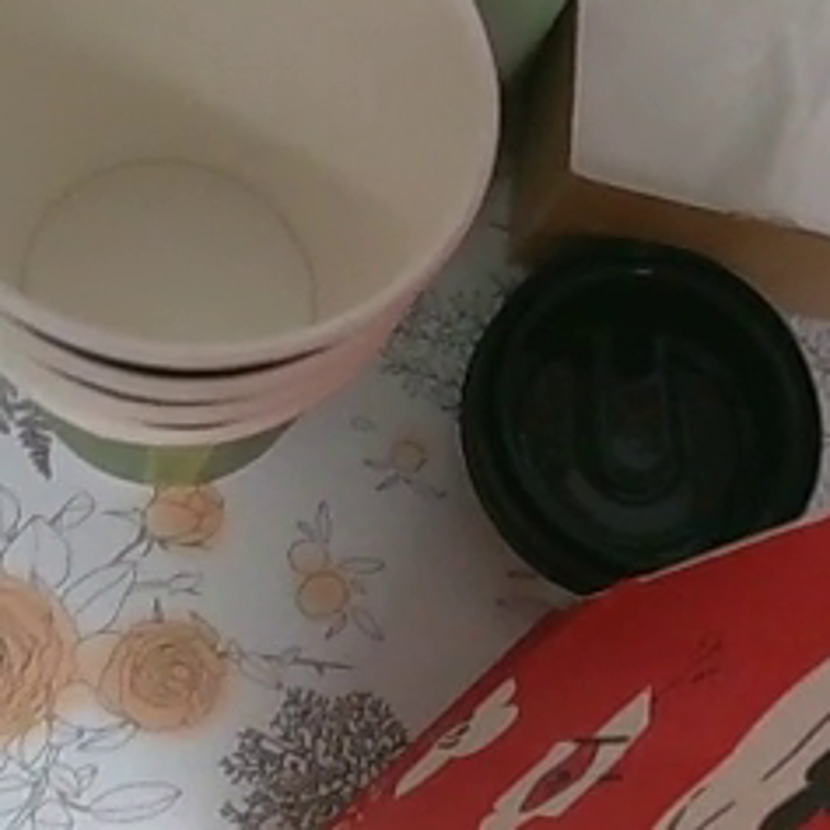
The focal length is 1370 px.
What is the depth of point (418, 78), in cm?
21.9
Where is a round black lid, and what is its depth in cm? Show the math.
Pixel: (642, 432)
Endpoints: (469, 464), (793, 341)
Size in pixels = sqrt((793 - 469)^2 + (464 - 341)^2) = 347 px
Real size: about 9.1 cm
Distance from the camera = focal length * real size / size in pixels = 1370 * 9.1 / 347 = 35.9 cm
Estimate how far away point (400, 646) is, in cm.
34.7
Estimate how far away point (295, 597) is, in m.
0.34
